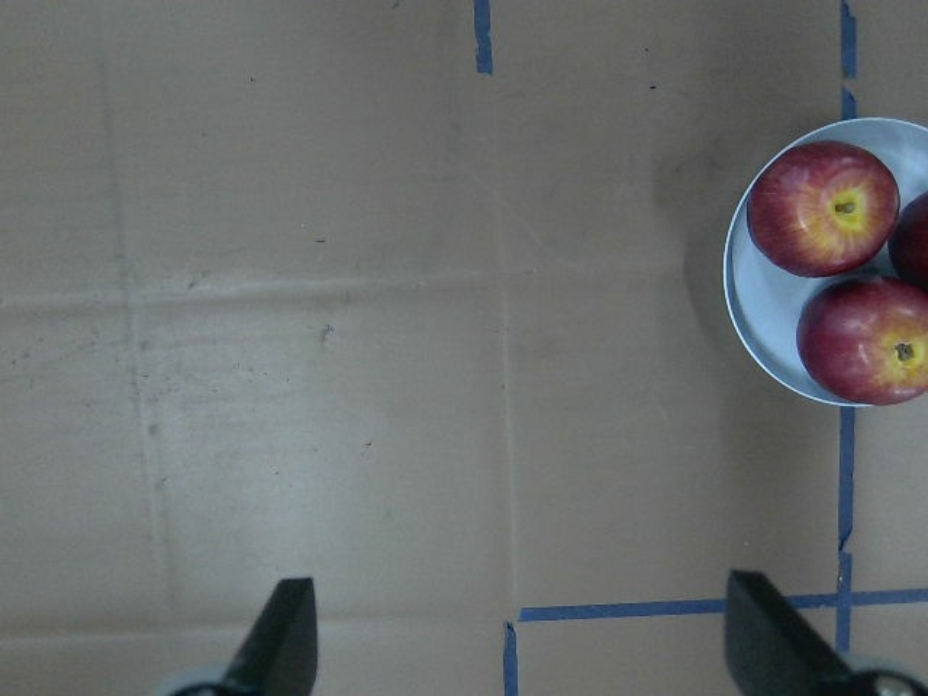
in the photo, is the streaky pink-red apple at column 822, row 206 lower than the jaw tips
no
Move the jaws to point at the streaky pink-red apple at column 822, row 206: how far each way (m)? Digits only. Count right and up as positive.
(0.183, 0.115)
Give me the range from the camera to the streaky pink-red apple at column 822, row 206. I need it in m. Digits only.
0.371
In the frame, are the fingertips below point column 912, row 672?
no
